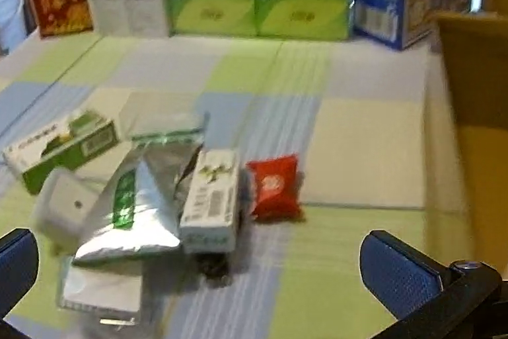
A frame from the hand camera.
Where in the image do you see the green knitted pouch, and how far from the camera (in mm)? I can't see the green knitted pouch here.
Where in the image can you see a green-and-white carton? (61,149)
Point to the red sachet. (274,187)
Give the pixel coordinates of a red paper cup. I can't spot any red paper cup.
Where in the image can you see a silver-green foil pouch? (139,204)
